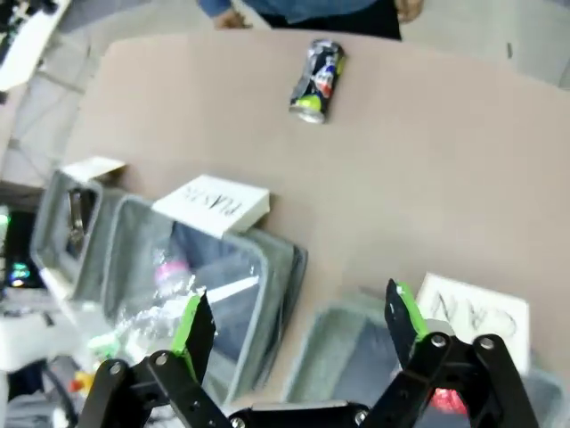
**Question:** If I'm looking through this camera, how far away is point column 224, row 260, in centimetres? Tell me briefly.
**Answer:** Seen from the camera, point column 224, row 260 lies at a depth of 46.5 cm.

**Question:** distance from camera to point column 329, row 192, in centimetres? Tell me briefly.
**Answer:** From the lens, point column 329, row 192 is about 42.2 cm away.

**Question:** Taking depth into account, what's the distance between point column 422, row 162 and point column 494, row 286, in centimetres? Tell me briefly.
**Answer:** Between point column 422, row 162 and point column 494, row 286, the distance is 17.4 cm.

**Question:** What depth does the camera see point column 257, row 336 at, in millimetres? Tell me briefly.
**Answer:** Measured from the camera, point column 257, row 336 is 353 mm away.

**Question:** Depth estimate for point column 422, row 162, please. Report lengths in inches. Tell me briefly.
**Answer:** Point column 422, row 162 sits 14.7 in from the camera.

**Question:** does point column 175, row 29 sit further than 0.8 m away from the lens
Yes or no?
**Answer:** Yes

